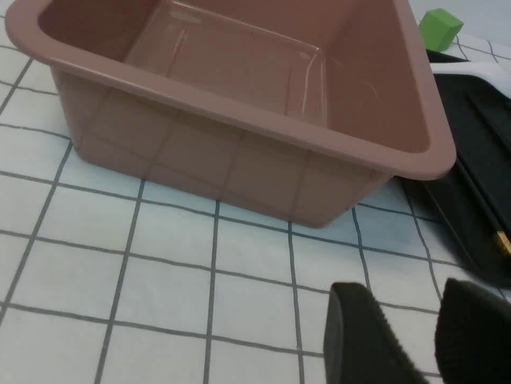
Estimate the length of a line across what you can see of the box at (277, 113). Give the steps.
Real size ≈ 21.2 cm
Edge pixels: (64, 113), (444, 113)
Apparent size = 444 - 64 = 380 px
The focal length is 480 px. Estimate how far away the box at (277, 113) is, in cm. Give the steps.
Depth = focal length × real size / apparent size = 480 × 21.2 / 380 = 26.8 cm
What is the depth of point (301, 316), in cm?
26.7
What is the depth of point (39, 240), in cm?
25.2
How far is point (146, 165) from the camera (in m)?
0.28
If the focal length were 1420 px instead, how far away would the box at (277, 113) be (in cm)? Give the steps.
Depth = focal length × real size / apparent size = 1420 × 21.2 / 380 = 79.2 cm
